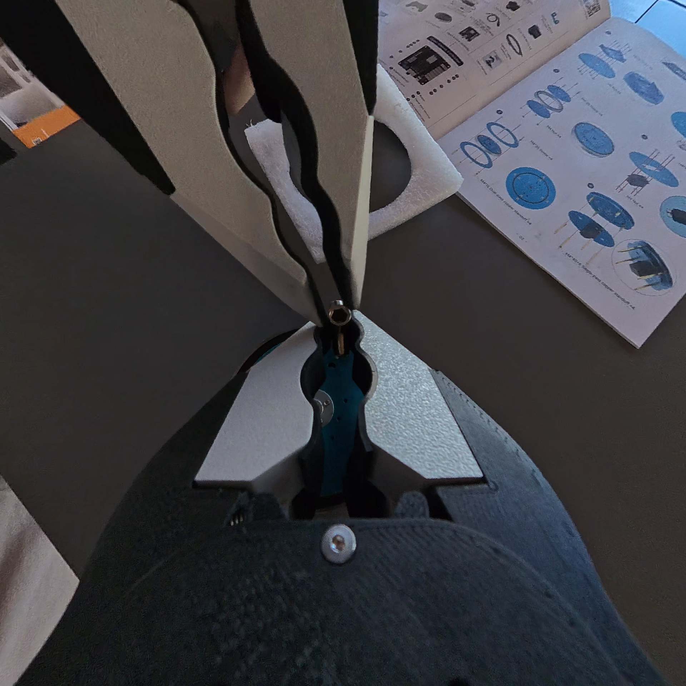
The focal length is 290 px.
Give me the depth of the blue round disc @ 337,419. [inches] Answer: 5.9 in
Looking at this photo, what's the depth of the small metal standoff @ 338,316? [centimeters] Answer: 12.1 cm
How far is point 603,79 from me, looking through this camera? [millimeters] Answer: 260 mm
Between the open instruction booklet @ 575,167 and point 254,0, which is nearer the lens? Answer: Point 254,0
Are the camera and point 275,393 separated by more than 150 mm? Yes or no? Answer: No
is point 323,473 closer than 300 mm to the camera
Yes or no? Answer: Yes
